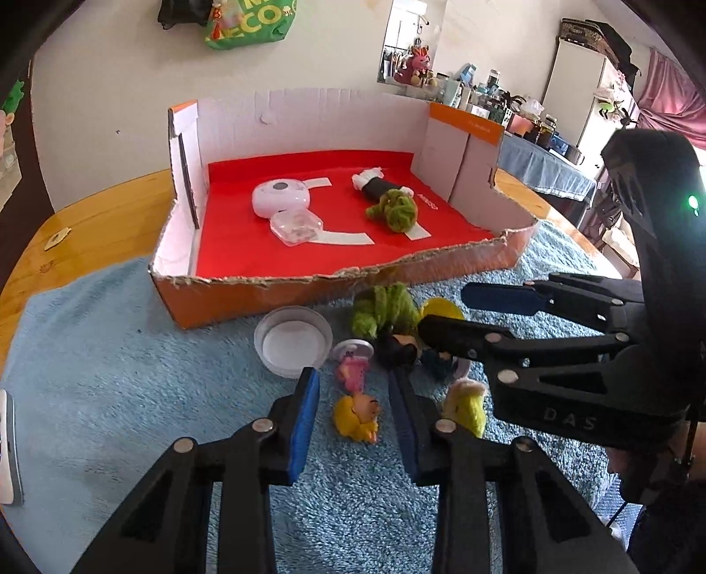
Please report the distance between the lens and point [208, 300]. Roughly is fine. 12 centimetres.
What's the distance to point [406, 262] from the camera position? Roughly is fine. 14 centimetres.
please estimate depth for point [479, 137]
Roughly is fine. 21 centimetres.
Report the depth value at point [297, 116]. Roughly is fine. 24 centimetres.
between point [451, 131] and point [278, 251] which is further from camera Point [451, 131].
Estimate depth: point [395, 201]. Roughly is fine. 22 centimetres.
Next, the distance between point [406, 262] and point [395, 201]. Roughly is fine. 11 centimetres.
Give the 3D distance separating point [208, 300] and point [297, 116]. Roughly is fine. 24 centimetres.
